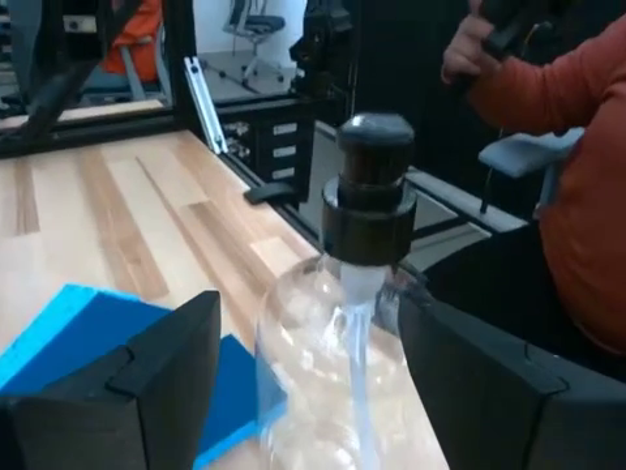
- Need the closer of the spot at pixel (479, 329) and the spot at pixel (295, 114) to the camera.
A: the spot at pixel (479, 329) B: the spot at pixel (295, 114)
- A
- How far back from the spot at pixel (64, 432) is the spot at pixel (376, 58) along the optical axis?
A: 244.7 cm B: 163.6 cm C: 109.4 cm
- A
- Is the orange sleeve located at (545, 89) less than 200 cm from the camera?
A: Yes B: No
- A
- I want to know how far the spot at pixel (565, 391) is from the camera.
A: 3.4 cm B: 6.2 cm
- B
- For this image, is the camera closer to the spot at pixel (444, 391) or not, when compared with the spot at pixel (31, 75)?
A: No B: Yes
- B
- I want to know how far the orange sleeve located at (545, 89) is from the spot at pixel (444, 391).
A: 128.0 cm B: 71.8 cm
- B
